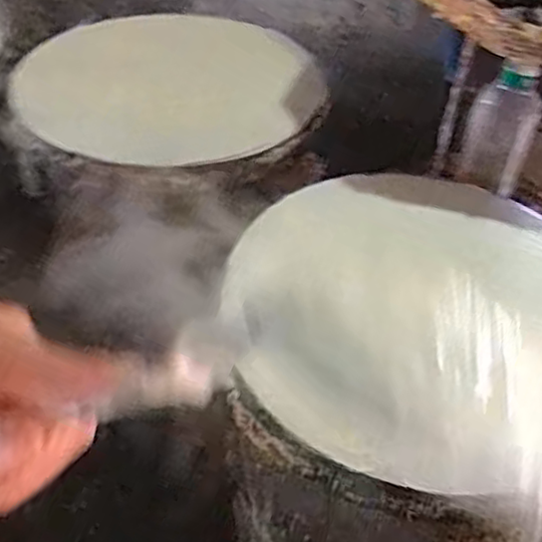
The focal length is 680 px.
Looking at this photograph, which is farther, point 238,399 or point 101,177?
point 101,177

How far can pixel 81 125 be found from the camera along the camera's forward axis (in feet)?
2.697

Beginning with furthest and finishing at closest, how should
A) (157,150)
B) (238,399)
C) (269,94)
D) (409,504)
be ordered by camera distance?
(269,94), (157,150), (238,399), (409,504)

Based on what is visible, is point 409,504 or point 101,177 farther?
point 101,177

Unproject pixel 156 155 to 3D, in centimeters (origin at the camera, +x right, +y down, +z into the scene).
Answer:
(-13.0, -13.4, 79.1)

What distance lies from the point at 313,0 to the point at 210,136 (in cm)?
43.8

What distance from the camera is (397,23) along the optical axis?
1059 mm

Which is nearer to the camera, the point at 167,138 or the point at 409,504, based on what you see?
the point at 409,504

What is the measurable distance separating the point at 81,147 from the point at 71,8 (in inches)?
22.58

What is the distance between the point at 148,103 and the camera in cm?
87.2

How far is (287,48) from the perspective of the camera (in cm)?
101.2

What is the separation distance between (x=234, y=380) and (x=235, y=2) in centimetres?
80.0

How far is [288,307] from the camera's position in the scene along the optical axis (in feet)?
2.610

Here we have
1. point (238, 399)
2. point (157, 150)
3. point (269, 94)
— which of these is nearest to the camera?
point (238, 399)

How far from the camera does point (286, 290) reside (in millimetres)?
794

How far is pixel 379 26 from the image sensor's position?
1.078 metres

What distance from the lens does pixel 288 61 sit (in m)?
0.982

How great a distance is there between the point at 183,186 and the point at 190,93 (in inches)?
6.96

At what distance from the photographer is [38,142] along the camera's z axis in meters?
0.820

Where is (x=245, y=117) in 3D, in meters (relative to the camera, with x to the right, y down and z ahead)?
(-0.031, -0.194, 0.848)

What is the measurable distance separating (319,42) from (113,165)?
20.76 inches

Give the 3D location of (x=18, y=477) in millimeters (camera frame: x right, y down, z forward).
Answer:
(-90, 73, 261)

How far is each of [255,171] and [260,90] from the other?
0.160 m
